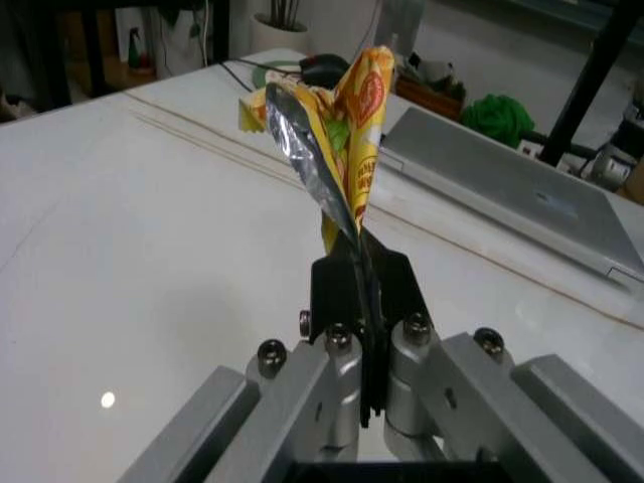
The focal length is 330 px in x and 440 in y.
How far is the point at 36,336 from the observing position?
0.192 meters

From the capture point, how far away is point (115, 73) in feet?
7.441

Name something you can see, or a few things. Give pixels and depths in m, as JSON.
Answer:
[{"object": "wrapper", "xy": [338, 130], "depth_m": 0.145}]

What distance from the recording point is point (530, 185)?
429 millimetres

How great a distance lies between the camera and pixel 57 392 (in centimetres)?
17.4

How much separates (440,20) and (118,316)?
86.49 inches

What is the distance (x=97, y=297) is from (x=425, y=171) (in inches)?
13.49

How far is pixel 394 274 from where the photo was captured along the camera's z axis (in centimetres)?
11.3

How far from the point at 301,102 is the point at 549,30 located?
7.170ft

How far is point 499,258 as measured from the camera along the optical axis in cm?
33.8

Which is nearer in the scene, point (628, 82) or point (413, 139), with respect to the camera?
point (413, 139)

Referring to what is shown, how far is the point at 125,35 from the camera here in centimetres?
230.2

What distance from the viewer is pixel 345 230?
13.0 cm

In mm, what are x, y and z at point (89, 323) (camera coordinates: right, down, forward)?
(-144, 37, 203)

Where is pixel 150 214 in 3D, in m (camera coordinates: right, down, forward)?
(-0.143, -0.019, 0.277)

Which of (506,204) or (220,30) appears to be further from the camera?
(220,30)

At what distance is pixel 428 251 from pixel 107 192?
299 millimetres

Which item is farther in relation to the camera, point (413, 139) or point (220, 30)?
point (220, 30)
